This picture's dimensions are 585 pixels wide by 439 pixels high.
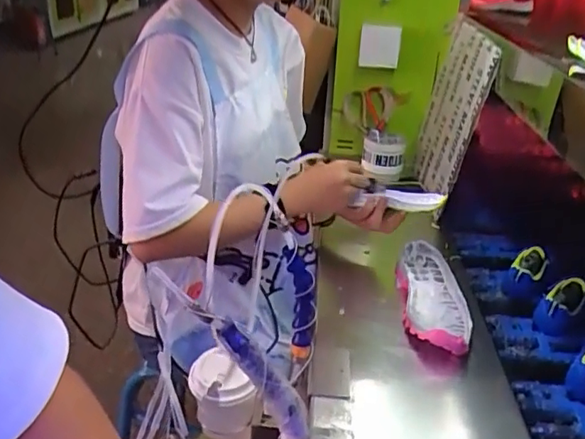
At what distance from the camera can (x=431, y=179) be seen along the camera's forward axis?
4.075ft

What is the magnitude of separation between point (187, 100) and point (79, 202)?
1.994ft

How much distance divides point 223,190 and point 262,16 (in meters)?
0.41

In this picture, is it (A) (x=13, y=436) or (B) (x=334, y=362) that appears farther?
(B) (x=334, y=362)

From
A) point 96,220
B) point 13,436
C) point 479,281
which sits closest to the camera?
point 13,436

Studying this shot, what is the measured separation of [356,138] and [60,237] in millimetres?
780

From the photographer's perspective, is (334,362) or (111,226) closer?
(334,362)

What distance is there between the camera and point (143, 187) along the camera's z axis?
2.376 ft

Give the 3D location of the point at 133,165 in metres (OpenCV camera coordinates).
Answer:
(-0.218, -0.074, 0.759)

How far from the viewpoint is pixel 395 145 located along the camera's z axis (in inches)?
53.07

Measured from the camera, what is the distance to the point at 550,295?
0.86 m

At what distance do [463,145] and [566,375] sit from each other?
43.8cm

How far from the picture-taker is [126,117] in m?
0.81

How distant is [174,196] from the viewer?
751 mm

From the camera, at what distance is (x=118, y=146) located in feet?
2.80

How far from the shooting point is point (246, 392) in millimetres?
660

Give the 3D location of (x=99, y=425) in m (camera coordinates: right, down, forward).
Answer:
(-0.133, 0.142, 0.381)

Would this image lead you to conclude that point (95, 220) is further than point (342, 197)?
Yes

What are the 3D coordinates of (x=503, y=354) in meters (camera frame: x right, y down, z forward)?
(0.313, 0.200, 0.823)

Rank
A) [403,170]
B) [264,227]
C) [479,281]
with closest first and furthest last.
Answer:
[264,227] → [479,281] → [403,170]

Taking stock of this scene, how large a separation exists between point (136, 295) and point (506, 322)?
0.61 m

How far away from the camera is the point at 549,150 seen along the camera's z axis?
1.84 m

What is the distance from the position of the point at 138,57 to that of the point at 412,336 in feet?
1.76
